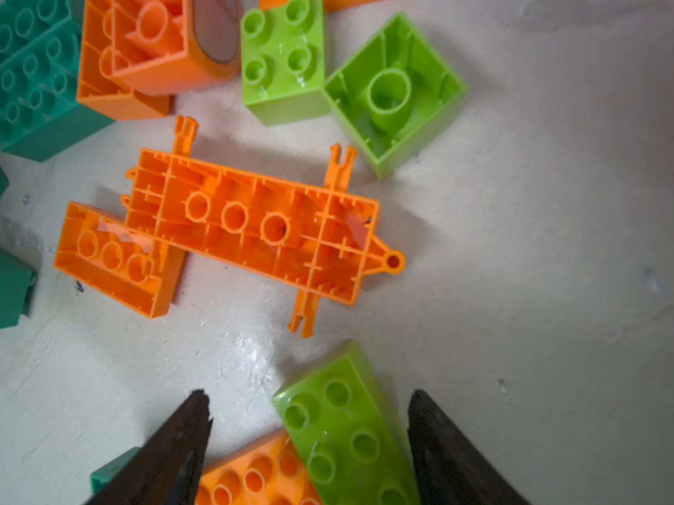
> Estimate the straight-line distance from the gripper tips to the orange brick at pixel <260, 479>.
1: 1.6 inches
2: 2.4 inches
1
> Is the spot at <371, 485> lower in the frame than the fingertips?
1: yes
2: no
1
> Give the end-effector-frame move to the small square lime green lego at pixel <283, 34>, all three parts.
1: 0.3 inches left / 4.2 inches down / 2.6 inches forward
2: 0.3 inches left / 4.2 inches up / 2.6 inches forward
2
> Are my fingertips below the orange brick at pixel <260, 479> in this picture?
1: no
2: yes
1
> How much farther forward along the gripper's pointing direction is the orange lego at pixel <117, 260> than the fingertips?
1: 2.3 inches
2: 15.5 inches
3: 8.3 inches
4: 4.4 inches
1
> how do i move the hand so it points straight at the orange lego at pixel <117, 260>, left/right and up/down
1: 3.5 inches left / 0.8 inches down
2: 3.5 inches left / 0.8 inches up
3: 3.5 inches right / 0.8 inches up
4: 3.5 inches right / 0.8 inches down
2
